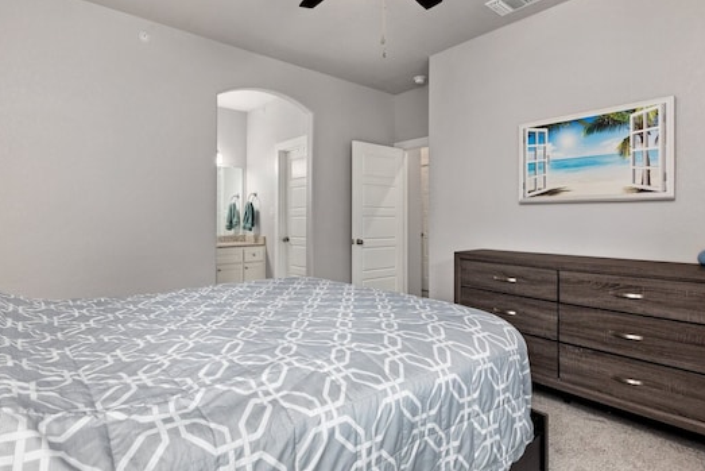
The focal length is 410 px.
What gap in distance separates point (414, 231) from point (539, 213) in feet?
7.64

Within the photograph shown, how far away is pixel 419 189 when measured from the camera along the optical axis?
5.49m

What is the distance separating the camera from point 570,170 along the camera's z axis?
2.94m

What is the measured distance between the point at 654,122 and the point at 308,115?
2905 millimetres

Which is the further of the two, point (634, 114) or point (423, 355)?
point (634, 114)

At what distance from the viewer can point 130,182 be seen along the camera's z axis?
9.83 ft

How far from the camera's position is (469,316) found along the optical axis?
163 centimetres

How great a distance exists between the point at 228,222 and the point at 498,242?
3.76 meters

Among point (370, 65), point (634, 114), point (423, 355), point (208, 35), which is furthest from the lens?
point (370, 65)

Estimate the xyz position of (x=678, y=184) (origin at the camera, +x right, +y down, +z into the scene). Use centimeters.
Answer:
(192, -31, 250)

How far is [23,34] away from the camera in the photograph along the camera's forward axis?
2530 mm

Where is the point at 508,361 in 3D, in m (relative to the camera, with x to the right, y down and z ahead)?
(0.52, 0.42, 1.43)

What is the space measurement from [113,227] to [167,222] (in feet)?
1.30

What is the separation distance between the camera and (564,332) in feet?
8.25

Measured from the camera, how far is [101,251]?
2.88m

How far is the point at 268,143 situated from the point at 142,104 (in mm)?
2480

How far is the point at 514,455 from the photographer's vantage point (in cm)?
142

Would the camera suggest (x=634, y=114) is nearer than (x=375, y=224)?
Yes

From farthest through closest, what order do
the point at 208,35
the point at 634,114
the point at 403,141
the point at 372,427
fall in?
the point at 403,141 > the point at 208,35 > the point at 634,114 > the point at 372,427

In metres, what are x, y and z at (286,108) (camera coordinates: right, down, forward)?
(-0.86, -1.64, 5.14)

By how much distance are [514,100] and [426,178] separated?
8.66 ft

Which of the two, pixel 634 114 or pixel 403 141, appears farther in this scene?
pixel 403 141

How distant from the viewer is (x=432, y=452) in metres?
1.14
